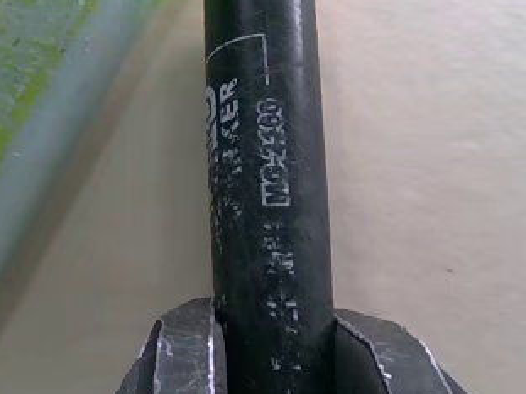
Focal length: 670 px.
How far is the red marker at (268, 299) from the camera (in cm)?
9.2
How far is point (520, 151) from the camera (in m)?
0.115
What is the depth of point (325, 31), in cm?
12.0
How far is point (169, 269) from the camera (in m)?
0.112
